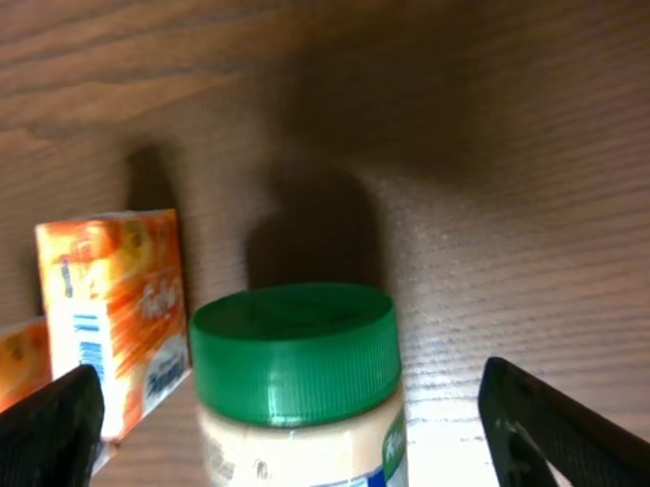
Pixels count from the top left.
- For this image, determine the depth of the surface at x=389, y=273. Give it in inches. Return JSON.
- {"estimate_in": 6.7}
- What's the camera's distance to the surface at x=84, y=125? Give it in inches. Return JSON.
- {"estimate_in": 7.2}
- Estimate the camera's range to the surface at x=509, y=77. Give it in inches. Return JSON.
- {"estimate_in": 6.1}
- I'd like the distance from the camera to the surface at x=545, y=313. Give it in inches. Return JSON.
- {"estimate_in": 6.4}
- Looking at this photo, what's the depth of the surface at x=442, y=273? Give it in inches. Return JSON.
- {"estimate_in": 6.6}
